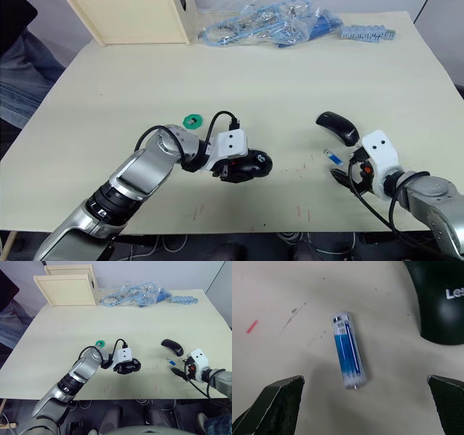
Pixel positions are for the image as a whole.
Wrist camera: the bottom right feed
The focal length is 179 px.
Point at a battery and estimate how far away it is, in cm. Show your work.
Position in the image: (349, 350)
Endpoints: (337, 353), (358, 348)
Size in the image = √((358 − 337)² + (353 − 348)²) = 22 px
True size ≈ 1.4 cm
Depth = focal length × true size ÷ size in the image = 179 × 1.4 ÷ 22 = 11.4 cm
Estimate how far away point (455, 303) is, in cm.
10.9
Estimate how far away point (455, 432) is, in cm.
7.6
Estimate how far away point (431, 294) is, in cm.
11.2
